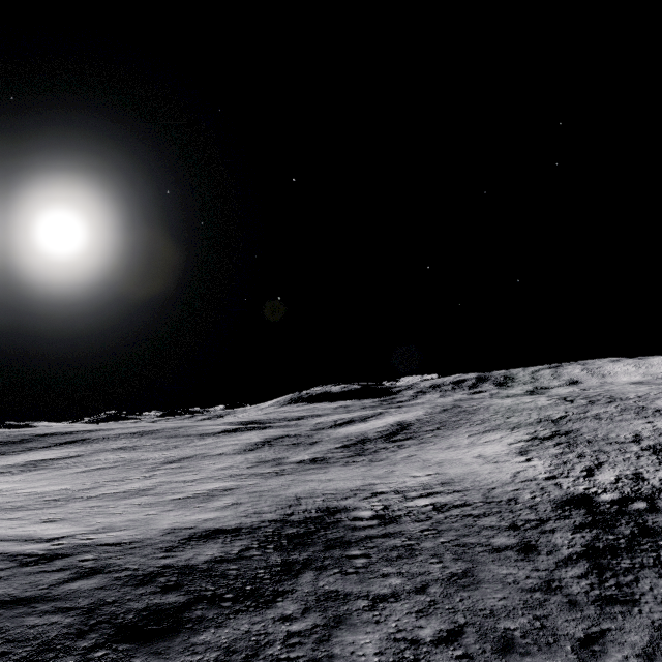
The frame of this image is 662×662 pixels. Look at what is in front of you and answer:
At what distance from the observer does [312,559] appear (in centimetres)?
1234

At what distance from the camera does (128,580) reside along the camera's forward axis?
34.3ft

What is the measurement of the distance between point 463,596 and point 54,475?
126ft

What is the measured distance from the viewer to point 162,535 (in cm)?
1447

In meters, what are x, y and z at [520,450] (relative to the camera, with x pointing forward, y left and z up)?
(29.56, -16.95, -10.67)

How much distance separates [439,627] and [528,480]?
1563 centimetres

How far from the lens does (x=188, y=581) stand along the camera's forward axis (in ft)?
34.8

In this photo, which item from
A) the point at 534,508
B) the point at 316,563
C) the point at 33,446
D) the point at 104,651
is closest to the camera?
the point at 104,651

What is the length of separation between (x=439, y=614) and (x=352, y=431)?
1653 inches

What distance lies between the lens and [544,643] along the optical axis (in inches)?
318

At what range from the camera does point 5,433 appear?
250ft

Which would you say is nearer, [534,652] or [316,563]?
[534,652]

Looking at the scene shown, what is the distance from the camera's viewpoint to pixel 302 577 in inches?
434

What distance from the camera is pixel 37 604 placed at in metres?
9.08

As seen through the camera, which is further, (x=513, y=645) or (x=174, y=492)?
(x=174, y=492)

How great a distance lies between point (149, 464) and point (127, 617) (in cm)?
3005

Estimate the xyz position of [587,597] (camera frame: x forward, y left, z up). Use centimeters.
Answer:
(981, -759, -790)

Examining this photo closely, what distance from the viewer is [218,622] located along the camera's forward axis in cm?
881

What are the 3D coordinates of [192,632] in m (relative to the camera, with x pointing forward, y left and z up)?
(8.40, 3.50, -7.65)

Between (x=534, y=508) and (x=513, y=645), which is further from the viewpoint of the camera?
(x=534, y=508)

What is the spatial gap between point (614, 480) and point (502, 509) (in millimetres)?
8304

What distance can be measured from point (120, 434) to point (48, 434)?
18.7 meters

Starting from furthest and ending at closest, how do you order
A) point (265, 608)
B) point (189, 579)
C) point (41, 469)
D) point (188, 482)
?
point (41, 469)
point (188, 482)
point (189, 579)
point (265, 608)
